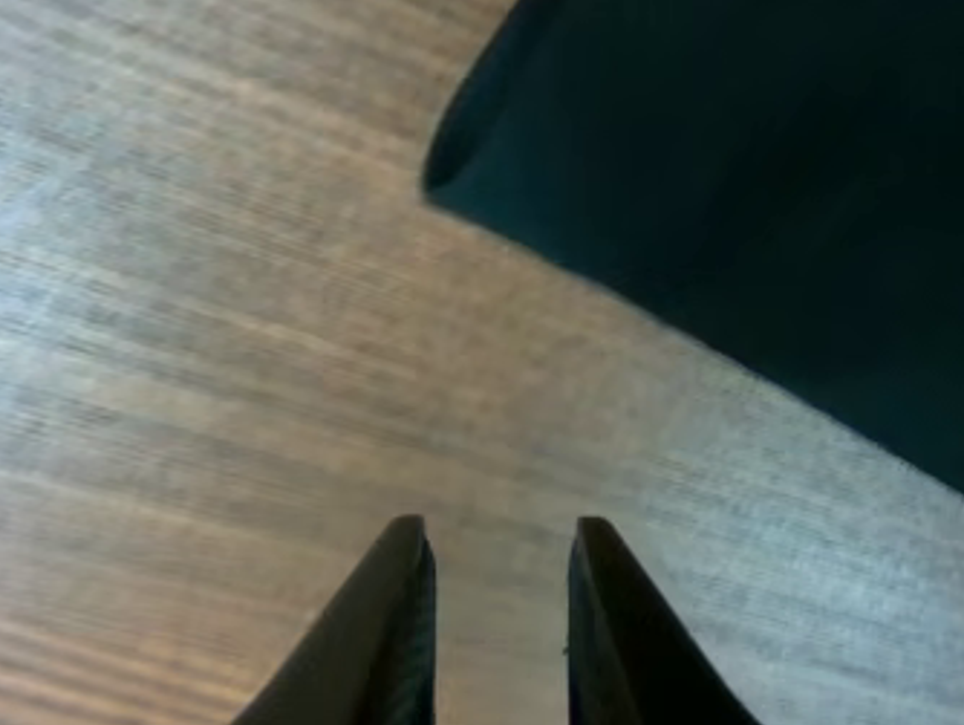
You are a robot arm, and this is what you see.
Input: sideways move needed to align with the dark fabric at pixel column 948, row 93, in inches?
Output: Should be 2.1 in right.
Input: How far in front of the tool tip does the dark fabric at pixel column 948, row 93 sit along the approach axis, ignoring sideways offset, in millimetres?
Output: The dark fabric at pixel column 948, row 93: 36 mm.
